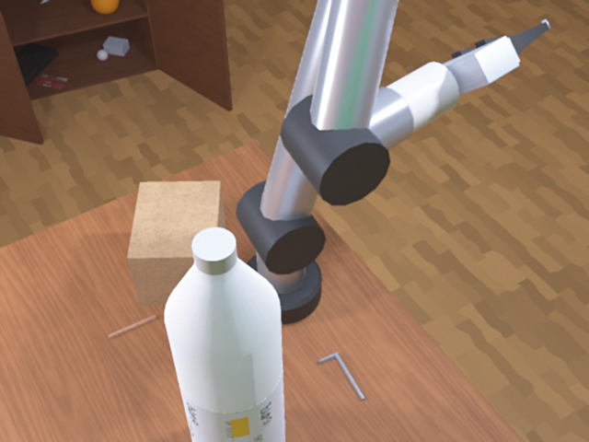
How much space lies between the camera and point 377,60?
0.615 meters

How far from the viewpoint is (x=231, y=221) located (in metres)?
0.961

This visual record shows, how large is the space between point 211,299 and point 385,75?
202.7 centimetres

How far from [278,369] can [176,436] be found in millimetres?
204

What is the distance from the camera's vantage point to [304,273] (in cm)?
84.7

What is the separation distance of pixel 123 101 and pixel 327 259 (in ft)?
5.340

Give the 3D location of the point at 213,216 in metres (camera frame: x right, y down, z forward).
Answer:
(-0.089, -0.005, 0.849)

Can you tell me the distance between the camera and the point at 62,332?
2.794 ft

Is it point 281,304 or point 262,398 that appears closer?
point 262,398

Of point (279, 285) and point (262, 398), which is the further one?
point (279, 285)

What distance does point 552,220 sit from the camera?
2.040 metres

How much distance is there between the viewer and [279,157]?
727mm

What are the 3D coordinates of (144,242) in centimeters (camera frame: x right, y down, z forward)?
(-16.0, 2.3, 82.5)

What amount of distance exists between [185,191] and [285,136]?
0.240 metres

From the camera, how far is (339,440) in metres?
0.763

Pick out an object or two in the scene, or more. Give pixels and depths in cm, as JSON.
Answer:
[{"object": "box", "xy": [169, 234], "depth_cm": 83.3}]

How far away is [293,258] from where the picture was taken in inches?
30.81

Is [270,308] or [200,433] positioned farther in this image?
[200,433]
